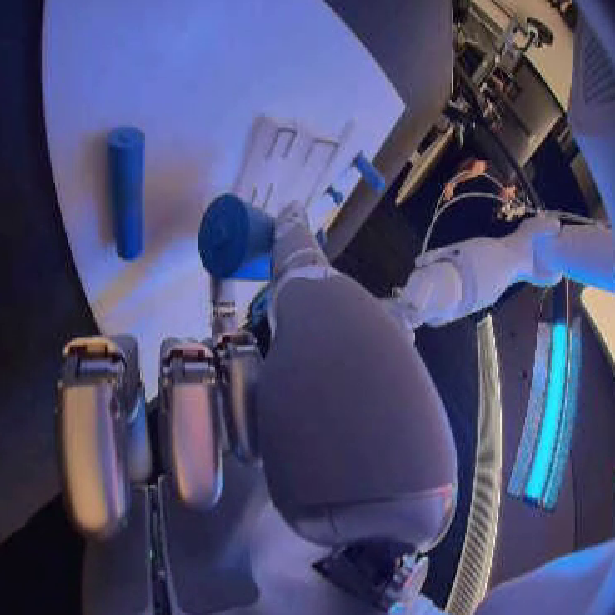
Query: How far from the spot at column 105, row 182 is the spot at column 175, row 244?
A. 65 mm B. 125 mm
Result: A
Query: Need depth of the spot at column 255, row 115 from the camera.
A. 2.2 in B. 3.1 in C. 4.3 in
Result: C
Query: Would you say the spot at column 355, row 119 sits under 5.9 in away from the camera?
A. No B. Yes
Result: A
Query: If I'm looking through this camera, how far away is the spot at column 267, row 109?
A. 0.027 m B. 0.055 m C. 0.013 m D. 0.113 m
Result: D
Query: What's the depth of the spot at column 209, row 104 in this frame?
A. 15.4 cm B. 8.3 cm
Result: B
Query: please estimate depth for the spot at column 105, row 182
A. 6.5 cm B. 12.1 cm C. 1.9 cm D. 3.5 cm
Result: A
